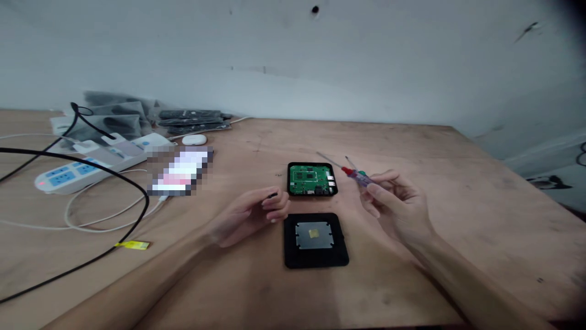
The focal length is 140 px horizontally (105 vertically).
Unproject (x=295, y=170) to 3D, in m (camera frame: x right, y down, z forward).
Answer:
(0.008, 0.013, 0.357)

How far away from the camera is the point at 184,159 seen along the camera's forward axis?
354 mm

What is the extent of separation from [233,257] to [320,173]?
0.870 feet

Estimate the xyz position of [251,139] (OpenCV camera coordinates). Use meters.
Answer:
(-0.122, -0.108, 0.435)

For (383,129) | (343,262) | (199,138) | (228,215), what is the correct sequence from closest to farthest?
1. (228,215)
2. (343,262)
3. (199,138)
4. (383,129)

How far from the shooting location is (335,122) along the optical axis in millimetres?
523

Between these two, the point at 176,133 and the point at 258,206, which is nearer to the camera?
the point at 258,206

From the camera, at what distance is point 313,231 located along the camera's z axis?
25.9cm

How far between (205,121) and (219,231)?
0.40 m

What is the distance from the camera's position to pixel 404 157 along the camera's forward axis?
0.43m

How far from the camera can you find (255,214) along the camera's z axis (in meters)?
0.23

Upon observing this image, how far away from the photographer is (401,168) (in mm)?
397

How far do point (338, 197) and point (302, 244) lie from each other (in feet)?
0.47

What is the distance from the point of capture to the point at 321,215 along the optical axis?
0.29m

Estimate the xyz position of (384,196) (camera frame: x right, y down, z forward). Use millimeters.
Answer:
(121, 53, 189)

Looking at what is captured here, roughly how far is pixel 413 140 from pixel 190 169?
0.69 m

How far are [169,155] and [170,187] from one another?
9.7cm

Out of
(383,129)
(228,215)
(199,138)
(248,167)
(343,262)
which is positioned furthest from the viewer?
(383,129)

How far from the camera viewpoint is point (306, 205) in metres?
0.30

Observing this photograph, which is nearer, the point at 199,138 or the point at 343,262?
the point at 343,262

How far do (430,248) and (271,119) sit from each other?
541 millimetres

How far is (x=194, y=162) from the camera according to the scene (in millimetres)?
370

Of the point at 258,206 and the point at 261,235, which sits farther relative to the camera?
the point at 261,235
